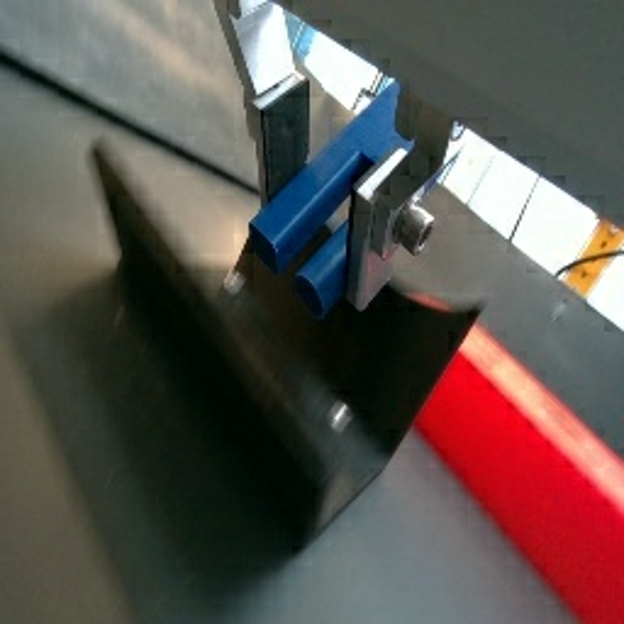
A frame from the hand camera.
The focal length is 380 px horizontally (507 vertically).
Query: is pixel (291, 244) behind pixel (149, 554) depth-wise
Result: yes
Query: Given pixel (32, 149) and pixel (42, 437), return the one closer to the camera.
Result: pixel (42, 437)
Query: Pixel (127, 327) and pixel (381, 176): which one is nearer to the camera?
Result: pixel (381, 176)
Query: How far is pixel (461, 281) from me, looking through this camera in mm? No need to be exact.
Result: 567
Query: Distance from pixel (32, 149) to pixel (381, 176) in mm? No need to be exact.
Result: 183
